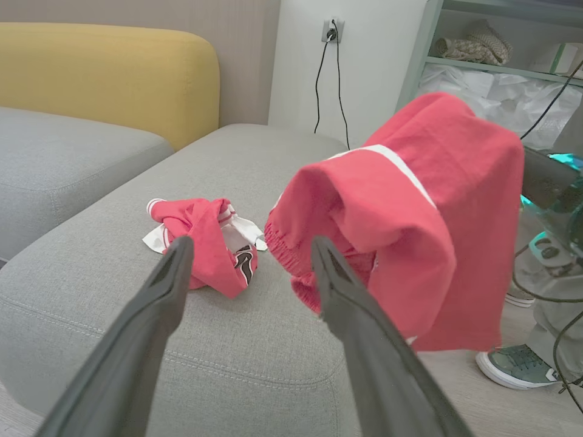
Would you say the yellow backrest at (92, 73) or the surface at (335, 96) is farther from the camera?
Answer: The surface at (335, 96) sits farther back.
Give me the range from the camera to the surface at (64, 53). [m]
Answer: Maybe 1.005 m.
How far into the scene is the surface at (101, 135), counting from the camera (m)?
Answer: It's about 0.888 m away.
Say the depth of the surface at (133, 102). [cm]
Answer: I'd say 103.6 cm.
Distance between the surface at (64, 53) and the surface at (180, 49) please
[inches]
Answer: Just about 19.1 in.
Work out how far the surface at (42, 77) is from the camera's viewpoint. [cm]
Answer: Maybe 106.2 cm.
